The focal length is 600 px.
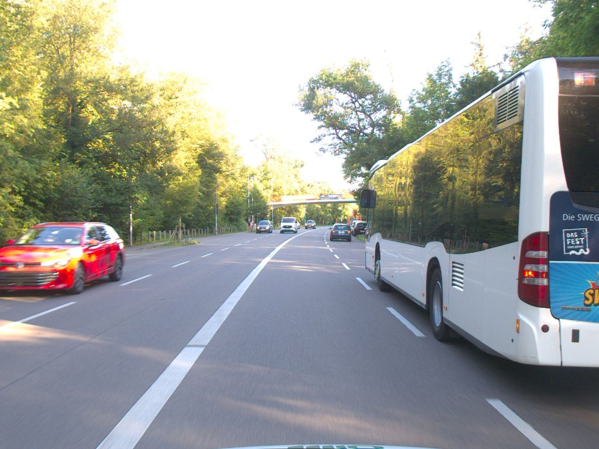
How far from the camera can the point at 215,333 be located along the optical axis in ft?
27.3

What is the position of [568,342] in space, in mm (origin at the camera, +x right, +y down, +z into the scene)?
(1917, 799, 4295)

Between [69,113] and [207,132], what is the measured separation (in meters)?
34.2

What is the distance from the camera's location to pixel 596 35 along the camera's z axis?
4.27 meters

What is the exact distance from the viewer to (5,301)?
11.8 m

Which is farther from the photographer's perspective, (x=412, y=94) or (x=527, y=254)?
(x=412, y=94)

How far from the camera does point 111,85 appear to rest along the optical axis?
115 ft

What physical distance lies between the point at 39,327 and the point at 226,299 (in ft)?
12.8

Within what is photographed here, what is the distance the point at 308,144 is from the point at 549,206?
53069mm

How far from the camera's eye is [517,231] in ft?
17.1

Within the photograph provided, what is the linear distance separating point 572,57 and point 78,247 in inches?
463

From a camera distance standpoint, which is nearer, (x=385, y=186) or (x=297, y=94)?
(x=385, y=186)

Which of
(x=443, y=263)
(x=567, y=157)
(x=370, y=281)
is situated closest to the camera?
(x=567, y=157)

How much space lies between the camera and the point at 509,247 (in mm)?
5407

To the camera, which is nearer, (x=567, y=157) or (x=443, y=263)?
(x=567, y=157)

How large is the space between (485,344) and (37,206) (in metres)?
26.4

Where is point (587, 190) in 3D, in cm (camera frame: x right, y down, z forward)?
(202, -23, 423)

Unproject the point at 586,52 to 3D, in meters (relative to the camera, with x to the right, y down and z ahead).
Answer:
(2.04, -1.16, 4.27)

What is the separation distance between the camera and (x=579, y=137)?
4289 mm

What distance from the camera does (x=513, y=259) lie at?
543 cm

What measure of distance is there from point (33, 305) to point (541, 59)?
9746 millimetres

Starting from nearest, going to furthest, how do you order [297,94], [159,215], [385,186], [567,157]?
[567,157] < [385,186] < [159,215] < [297,94]

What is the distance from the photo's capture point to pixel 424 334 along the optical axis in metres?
8.47
